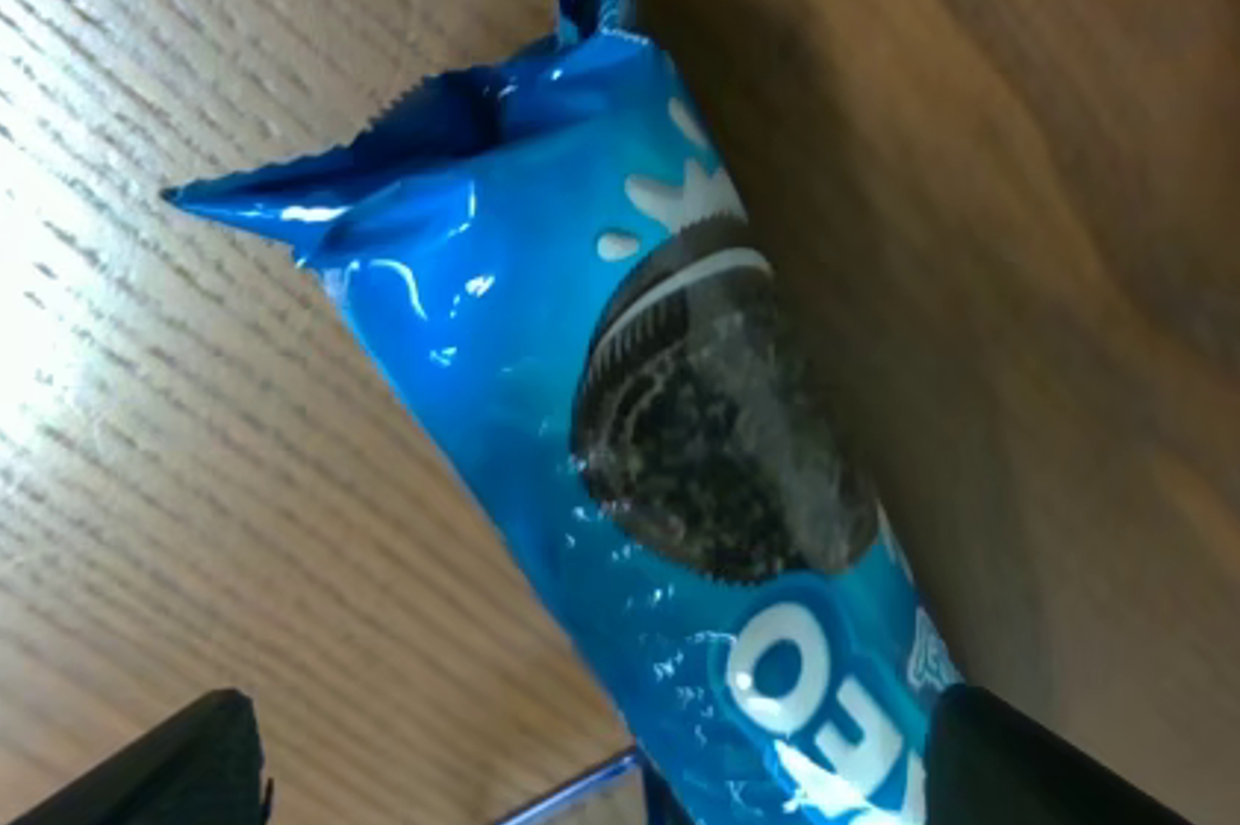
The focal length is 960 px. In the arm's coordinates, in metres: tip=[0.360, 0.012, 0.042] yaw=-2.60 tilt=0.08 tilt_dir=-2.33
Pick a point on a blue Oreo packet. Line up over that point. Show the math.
Blue Oreo packet: pixel (711, 475)
Spot straight below the gripper: (568, 658)
Offset right in the image ≈ 0.014 m
Offset up in the image ≈ 0.025 m
Image right, in the arm's axes = (cos(yaw), sin(yaw)) = (cos(-2.60), sin(-2.60)) = (-0.857, -0.516)
Image up, in the arm's axes = (-sin(yaw), cos(yaw)) = (0.516, -0.857)
Move = offset right × image right + offset up × image up = 0.014 × (-0.857, -0.516) + 0.025 × (0.516, -0.857) = (0.001, -0.029) m
New position = tip + move = (0.360, 0.012) + (0.001, -0.029) = (0.361, -0.017) m
Length of the move = √(0.001² + (-0.029)²) = 0.029 m
Lined up before moving (within 0.02 m)? 0.029 ≥ 0.02, so no
